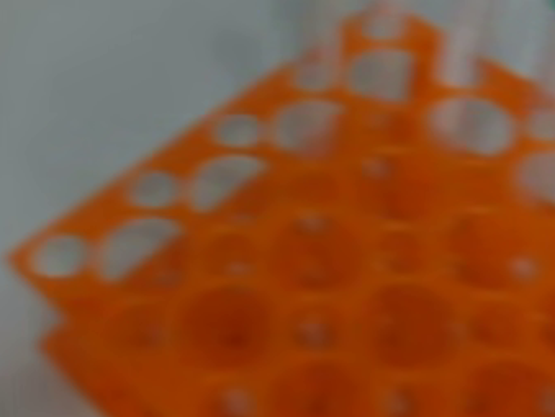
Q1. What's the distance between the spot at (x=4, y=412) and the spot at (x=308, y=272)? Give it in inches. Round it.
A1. About 4 in apart.

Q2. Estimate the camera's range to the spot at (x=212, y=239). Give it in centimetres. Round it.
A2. Looks like 30 cm.

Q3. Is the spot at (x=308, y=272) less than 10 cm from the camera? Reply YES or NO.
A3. NO.

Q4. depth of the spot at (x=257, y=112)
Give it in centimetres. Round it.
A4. 34 cm from the camera.

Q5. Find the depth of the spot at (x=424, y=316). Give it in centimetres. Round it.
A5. The camera is 30 cm from the spot at (x=424, y=316).

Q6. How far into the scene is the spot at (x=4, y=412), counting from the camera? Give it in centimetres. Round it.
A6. Looks like 33 cm.

